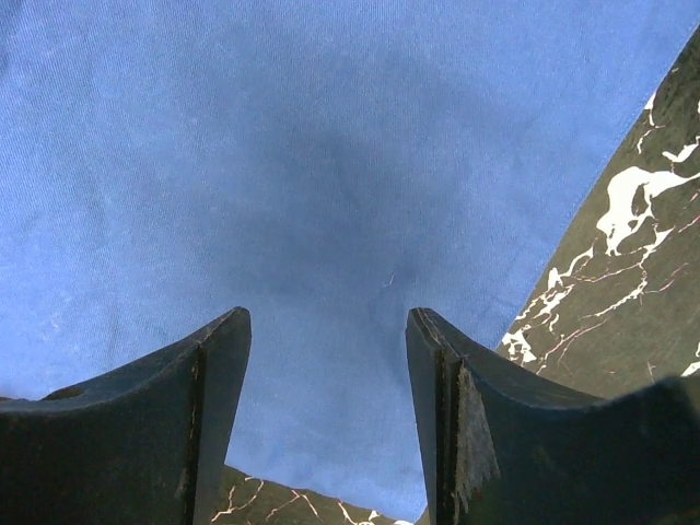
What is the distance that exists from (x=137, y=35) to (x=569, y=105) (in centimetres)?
16.7

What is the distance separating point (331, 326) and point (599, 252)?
0.130 m

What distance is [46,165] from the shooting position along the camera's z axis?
0.178 m

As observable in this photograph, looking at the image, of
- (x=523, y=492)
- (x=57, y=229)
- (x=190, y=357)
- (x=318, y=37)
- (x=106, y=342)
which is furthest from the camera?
(x=106, y=342)

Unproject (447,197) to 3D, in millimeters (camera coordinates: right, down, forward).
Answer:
(42, -30, 186)

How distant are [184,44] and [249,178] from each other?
0.056 meters

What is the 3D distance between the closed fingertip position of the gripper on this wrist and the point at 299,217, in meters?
0.056

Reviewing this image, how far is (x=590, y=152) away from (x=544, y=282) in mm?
64

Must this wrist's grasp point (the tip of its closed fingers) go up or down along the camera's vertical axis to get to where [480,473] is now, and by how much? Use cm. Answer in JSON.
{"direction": "down", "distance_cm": 1.9}

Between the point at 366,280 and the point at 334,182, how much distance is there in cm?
4.7

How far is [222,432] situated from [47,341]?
14.5 cm

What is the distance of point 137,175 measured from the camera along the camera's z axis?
7.08 inches

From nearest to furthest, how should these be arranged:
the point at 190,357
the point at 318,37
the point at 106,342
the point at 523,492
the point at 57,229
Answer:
the point at 523,492 → the point at 190,357 → the point at 318,37 → the point at 57,229 → the point at 106,342

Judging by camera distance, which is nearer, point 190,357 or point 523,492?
point 523,492

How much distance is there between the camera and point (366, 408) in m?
0.223

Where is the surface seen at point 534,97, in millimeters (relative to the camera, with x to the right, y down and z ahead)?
(72, -67, 168)

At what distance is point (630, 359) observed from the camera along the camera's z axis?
218 mm

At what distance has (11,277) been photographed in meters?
0.194

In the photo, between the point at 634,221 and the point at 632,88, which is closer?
the point at 632,88

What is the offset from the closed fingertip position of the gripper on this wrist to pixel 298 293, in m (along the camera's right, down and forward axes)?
(-0.016, -0.004, 0.050)

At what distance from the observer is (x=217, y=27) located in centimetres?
16.2

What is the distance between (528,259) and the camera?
0.598 ft

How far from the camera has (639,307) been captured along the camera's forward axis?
208 mm

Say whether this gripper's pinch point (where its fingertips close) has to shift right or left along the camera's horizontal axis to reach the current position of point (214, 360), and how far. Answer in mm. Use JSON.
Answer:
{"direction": "left", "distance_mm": 25}

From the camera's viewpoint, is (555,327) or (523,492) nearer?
(523,492)

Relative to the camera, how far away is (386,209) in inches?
7.35

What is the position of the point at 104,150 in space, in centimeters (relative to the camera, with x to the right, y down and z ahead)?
(-10.2, -4.8, 17.6)
